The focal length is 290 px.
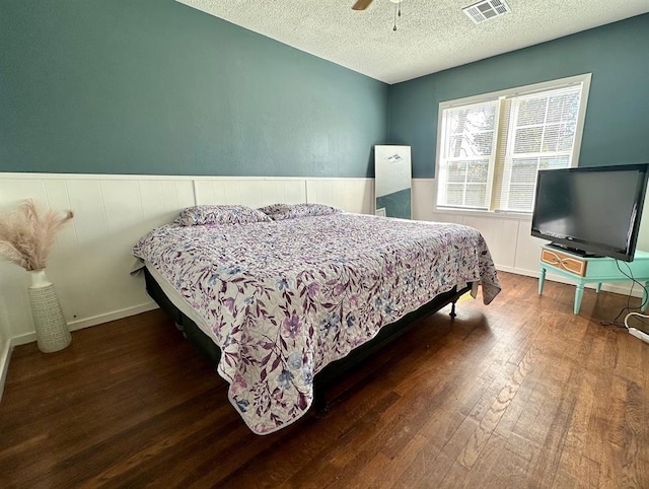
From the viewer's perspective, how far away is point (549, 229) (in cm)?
277

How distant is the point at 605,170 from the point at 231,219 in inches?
118

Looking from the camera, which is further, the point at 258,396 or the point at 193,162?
the point at 193,162

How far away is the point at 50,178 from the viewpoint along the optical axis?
6.68ft

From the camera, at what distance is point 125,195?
92.4 inches

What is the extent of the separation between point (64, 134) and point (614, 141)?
15.2 feet

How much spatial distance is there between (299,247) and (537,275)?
312 centimetres

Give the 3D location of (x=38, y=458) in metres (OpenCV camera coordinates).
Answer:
(-1.16, 0.86, 1.19)

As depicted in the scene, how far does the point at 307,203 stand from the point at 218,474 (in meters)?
2.79

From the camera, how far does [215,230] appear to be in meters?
2.20

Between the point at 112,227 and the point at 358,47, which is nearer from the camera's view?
the point at 112,227

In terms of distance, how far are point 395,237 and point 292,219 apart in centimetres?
123

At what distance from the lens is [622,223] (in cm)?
211

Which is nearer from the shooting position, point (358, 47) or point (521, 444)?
point (521, 444)

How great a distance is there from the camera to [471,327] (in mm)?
2271

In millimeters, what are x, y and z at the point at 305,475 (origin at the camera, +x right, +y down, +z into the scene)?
(-72, 880, 1122)

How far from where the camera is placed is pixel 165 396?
155cm

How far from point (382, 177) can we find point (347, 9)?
220 cm

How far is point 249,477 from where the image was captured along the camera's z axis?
43.9 inches

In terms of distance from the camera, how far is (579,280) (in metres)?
2.37

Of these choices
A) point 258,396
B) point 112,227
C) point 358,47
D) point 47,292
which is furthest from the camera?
point 358,47

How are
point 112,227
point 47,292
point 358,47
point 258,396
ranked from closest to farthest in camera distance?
point 258,396
point 47,292
point 112,227
point 358,47

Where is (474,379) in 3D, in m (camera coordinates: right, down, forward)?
(0.85, 0.77, 1.66)
